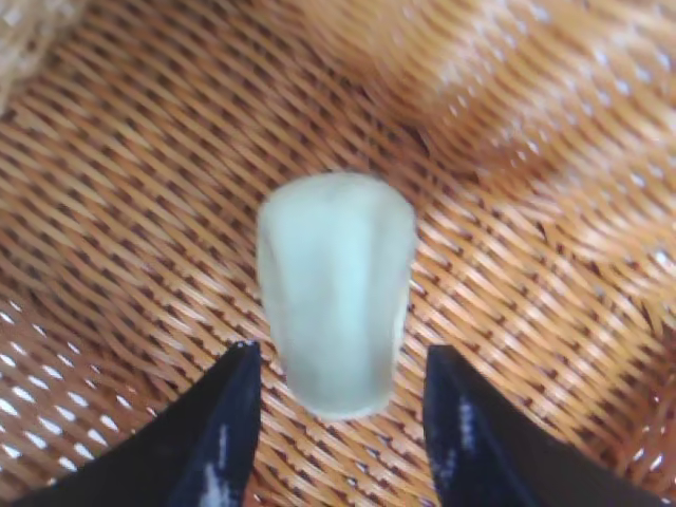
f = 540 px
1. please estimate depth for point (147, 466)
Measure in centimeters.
7.2 centimeters.
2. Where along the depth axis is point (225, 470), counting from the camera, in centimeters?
9.2 centimeters.
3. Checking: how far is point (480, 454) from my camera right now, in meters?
0.083 meters.
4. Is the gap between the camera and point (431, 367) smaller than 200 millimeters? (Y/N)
Y.
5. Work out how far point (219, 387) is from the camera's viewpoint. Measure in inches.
3.7 inches.
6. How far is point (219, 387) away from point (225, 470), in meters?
0.014 meters.
